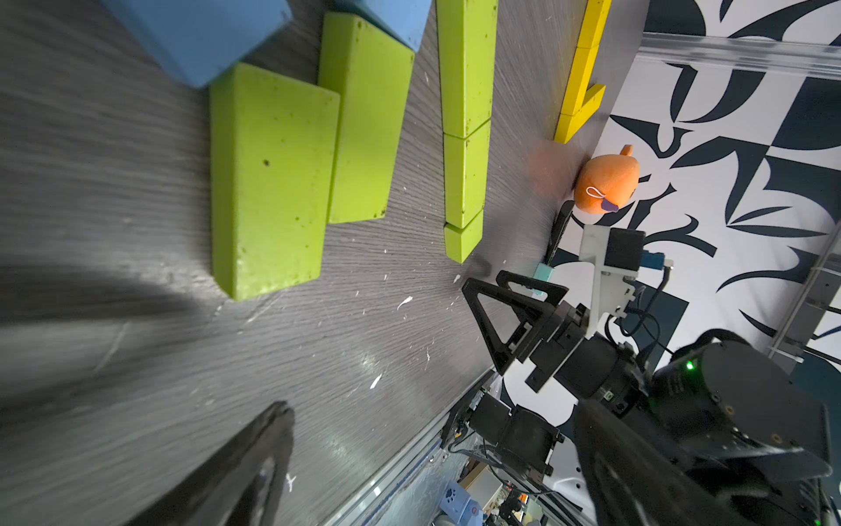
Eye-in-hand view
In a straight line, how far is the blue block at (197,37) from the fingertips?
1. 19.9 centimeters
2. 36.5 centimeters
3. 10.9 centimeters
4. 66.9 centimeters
3.
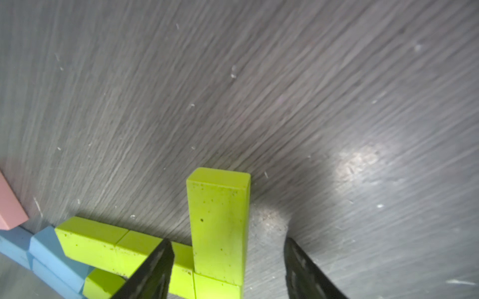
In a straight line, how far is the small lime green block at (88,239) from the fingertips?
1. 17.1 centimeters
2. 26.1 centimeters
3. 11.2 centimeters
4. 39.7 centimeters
3.
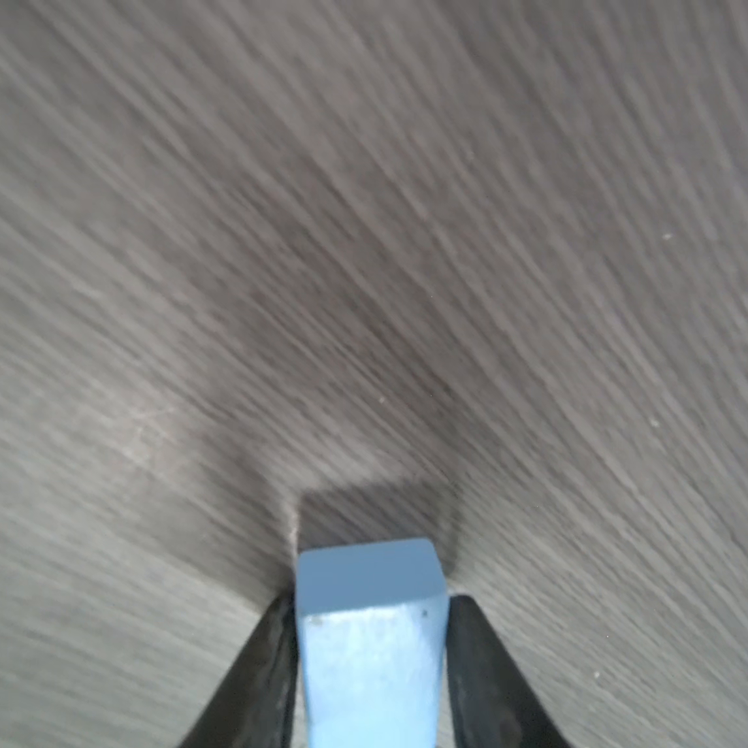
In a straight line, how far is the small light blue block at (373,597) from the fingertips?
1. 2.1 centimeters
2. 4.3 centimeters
1.
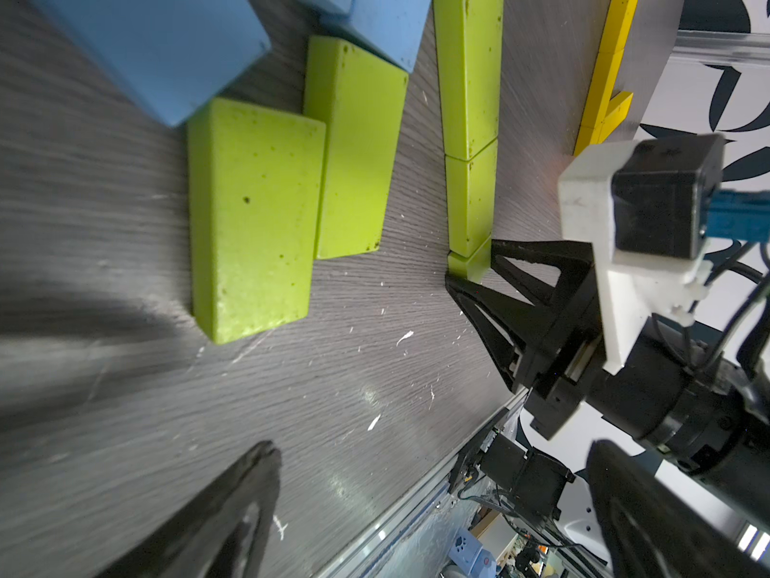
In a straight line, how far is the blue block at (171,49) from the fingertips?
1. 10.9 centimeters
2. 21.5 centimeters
1.
